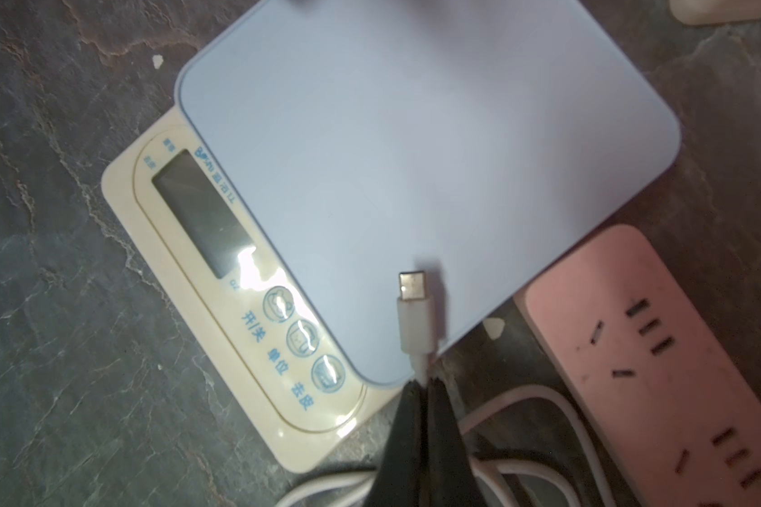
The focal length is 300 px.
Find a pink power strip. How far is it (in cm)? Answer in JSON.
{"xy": [668, 363], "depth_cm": 9.4}
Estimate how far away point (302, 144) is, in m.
0.101
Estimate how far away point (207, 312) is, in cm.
11.4
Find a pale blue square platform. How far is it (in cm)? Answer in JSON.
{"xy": [410, 129], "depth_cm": 9.9}
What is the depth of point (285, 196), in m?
0.100
